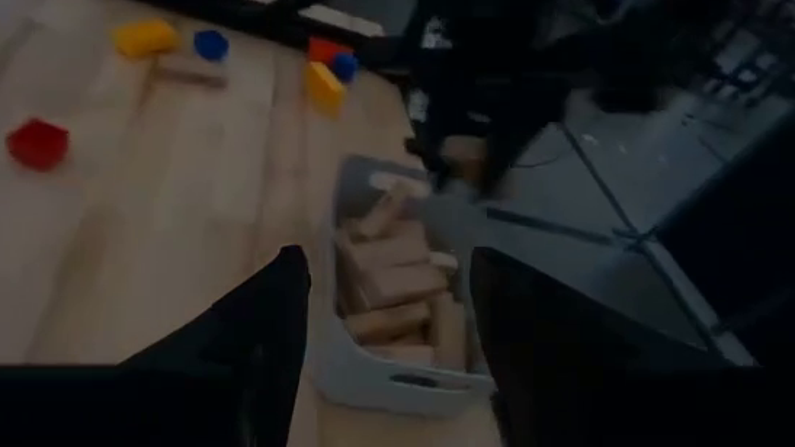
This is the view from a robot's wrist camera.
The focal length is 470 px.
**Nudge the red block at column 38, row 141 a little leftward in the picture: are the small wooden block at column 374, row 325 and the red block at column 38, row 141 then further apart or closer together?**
further apart

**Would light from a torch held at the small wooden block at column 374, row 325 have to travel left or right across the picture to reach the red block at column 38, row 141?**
left

